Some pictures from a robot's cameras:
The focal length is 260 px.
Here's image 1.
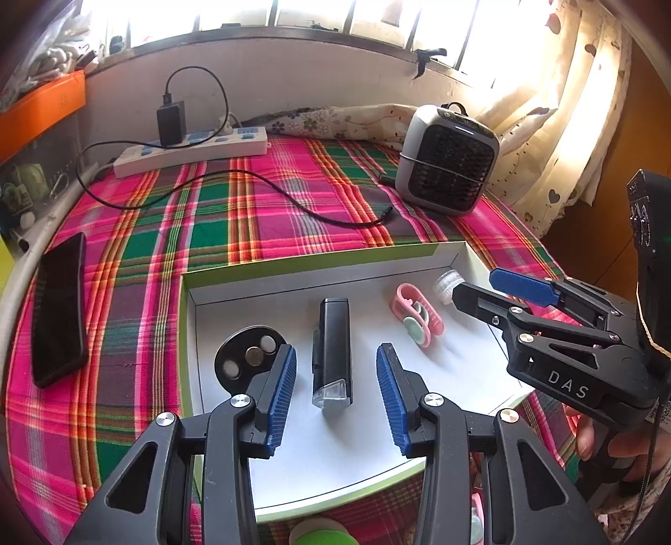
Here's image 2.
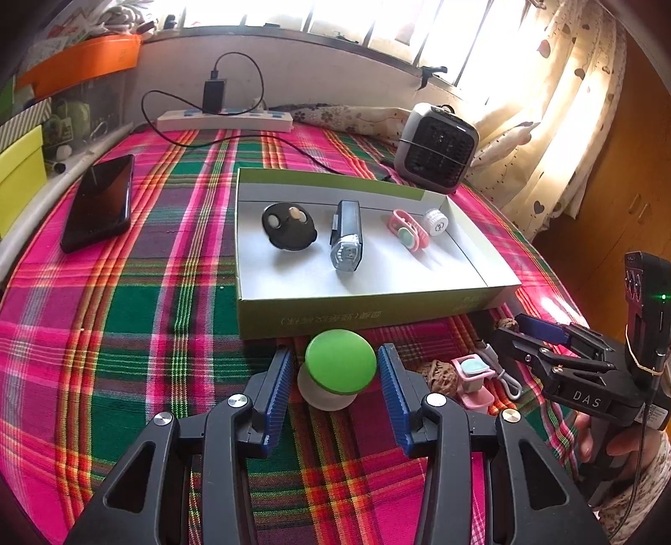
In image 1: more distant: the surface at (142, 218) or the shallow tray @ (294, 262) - The surface at (142, 218)
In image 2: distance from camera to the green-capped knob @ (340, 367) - 109 mm
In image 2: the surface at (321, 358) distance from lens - 110 mm
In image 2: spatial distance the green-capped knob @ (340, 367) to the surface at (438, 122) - 367 mm
